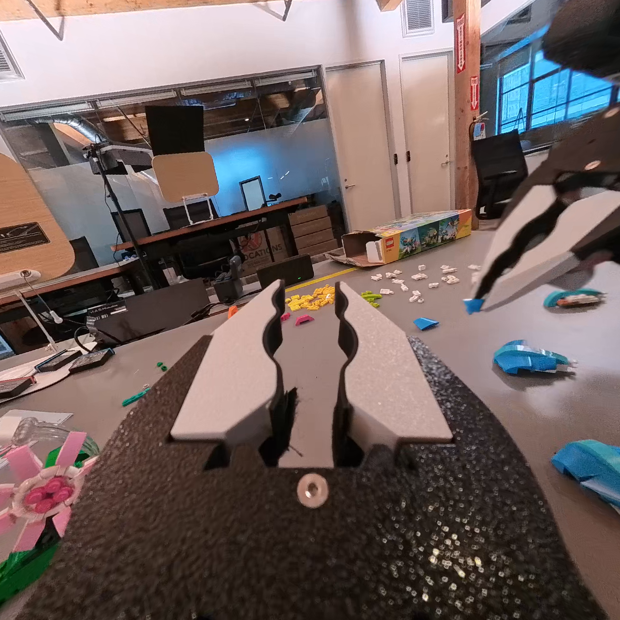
closer: the spot at 141,136 or the spot at 175,118 - The spot at 175,118.
farther object (the spot at 488,212 | the spot at 123,353) - The spot at 488,212.
depth at the spot at 221,91 - 3.3 metres.
the spot at 292,64 distance to camera - 3.3 metres.
depth reading for the spot at 137,395 - 0.3 metres.
